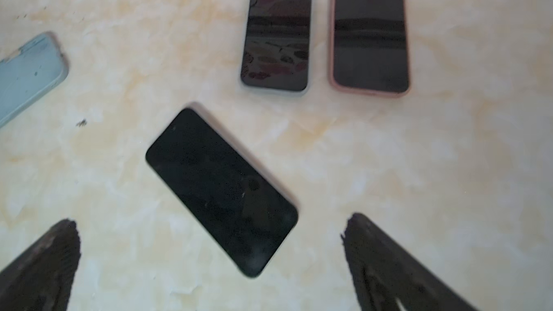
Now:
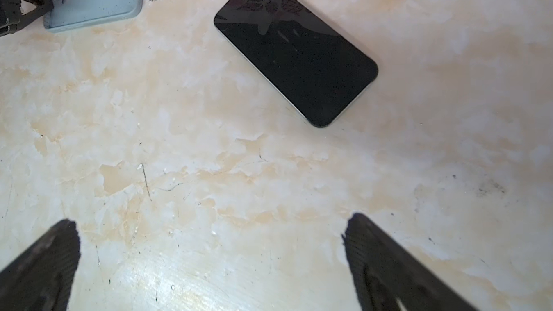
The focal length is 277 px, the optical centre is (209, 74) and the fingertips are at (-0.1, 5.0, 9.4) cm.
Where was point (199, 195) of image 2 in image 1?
out of view
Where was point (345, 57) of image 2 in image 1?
[269, 202]
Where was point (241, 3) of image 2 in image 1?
[173, 140]
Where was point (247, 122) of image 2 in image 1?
[181, 271]
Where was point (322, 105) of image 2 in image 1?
[253, 253]
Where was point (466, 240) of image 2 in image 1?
out of view
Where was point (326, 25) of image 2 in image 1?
[251, 167]
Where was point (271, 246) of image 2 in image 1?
out of view
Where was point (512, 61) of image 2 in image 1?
[399, 203]
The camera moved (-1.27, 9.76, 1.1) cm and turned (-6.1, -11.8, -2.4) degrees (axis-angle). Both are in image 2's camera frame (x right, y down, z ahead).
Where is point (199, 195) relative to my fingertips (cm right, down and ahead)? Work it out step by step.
Same point in image 1: out of view, so can't triangulate
Depth ≈ 25.0 cm
Right of the camera ≈ -0.9 cm
Down from the camera ≈ 10.3 cm
From the fingertips = (right, down, depth) − fingertips = (-0.9, 10.3, 25.0) − (-0.1, 5.0, 9.4) = (-0.8, 5.3, 15.6) cm
Between the fingers? no
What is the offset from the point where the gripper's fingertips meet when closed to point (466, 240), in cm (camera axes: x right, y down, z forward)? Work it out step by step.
Same point in image 1: out of view, so can't triangulate
Depth ≈ 18.3 cm
Right of the camera ≈ 17.1 cm
Down from the camera ≈ 10.3 cm
From the fingertips = (right, down, depth) − fingertips = (17.1, 10.3, 18.3) − (-0.1, 5.0, 9.4) = (17.2, 5.3, 8.9) cm
Between the fingers? no
